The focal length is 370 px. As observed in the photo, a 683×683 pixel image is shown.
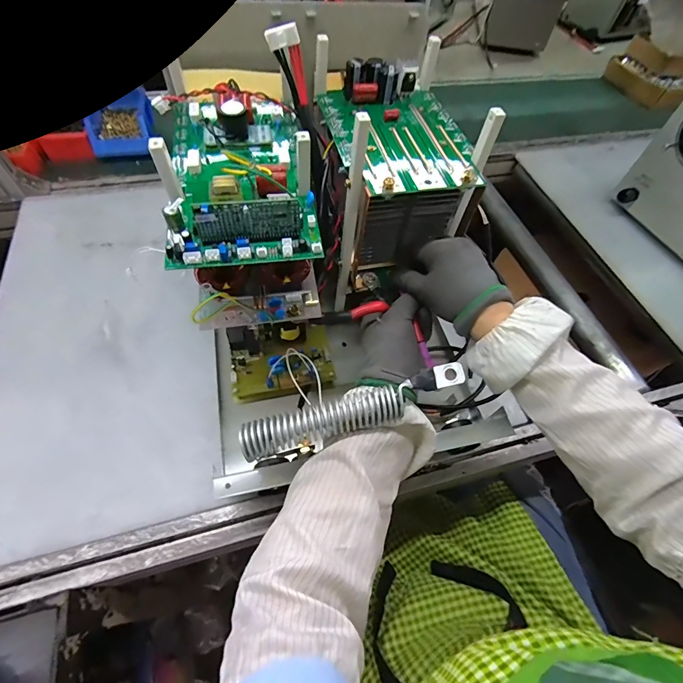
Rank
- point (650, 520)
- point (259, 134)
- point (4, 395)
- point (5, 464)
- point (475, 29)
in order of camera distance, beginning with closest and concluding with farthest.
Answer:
point (650, 520)
point (259, 134)
point (5, 464)
point (4, 395)
point (475, 29)

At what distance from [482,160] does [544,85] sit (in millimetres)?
934

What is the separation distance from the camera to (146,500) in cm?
41.7

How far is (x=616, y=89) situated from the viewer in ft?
3.556

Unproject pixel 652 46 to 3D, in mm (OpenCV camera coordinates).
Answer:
(865, -818, 1019)

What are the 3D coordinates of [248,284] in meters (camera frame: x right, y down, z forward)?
(-0.098, -0.060, 0.387)

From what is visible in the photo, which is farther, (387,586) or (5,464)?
(387,586)

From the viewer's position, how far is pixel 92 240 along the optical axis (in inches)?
24.24

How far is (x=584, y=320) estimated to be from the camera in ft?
2.039

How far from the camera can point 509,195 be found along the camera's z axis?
90.6cm

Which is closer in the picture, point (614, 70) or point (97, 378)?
point (97, 378)

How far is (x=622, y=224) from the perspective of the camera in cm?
73.2

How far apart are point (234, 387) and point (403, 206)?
0.290 m

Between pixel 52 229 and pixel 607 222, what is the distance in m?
1.020

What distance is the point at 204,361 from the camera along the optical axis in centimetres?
50.9

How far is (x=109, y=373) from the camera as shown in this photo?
1.647 feet

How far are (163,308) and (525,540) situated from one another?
2.054 ft

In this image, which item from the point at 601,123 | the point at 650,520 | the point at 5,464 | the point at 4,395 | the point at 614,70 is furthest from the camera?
the point at 614,70

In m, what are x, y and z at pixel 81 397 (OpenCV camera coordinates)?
(-0.341, 0.073, 0.480)

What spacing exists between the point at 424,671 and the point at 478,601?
11.7cm

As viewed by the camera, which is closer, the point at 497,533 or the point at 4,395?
the point at 4,395

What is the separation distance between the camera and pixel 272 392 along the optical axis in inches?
18.15

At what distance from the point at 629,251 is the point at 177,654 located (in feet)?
3.558
